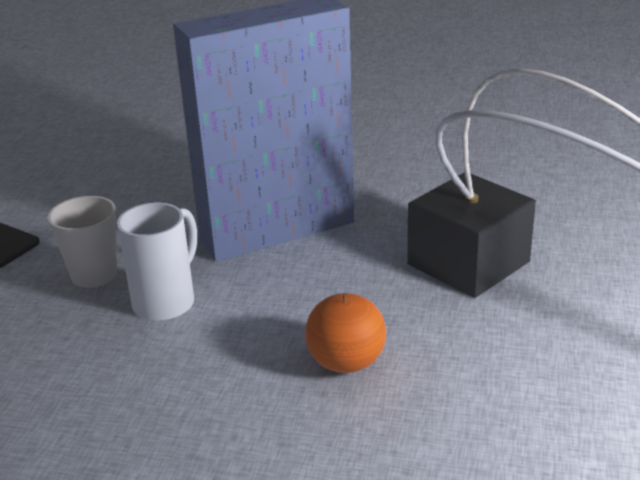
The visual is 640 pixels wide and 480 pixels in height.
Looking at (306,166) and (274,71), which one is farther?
(306,166)

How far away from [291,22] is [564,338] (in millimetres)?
447

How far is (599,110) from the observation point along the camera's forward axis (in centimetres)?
145.8

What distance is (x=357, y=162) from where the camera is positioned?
134.4 cm

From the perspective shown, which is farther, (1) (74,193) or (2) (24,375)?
(1) (74,193)

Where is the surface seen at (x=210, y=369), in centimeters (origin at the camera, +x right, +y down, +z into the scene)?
(-11.2, 13.3, 96.9)

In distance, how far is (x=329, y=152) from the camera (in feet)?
3.727

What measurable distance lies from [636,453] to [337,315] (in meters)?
0.300

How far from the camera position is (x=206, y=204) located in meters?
1.106

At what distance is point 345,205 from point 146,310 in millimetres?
292

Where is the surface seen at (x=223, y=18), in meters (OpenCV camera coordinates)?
(-0.106, -0.243, 1.041)

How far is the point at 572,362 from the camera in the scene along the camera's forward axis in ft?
3.135

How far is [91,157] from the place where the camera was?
1.390m

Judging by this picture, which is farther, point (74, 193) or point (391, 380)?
point (74, 193)

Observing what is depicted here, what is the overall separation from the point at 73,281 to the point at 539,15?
112.7cm

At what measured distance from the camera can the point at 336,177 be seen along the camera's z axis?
1158mm

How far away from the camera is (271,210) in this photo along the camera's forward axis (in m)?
1.138
